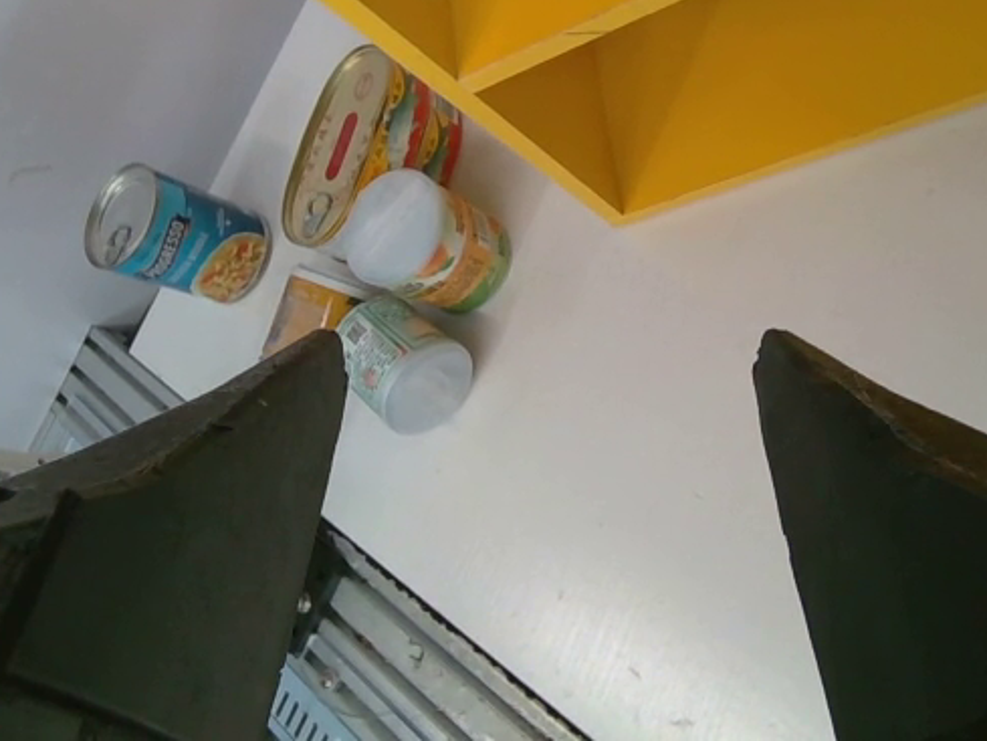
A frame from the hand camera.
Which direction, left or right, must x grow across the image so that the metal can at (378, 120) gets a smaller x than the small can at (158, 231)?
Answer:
left
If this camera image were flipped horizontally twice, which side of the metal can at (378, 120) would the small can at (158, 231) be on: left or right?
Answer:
left
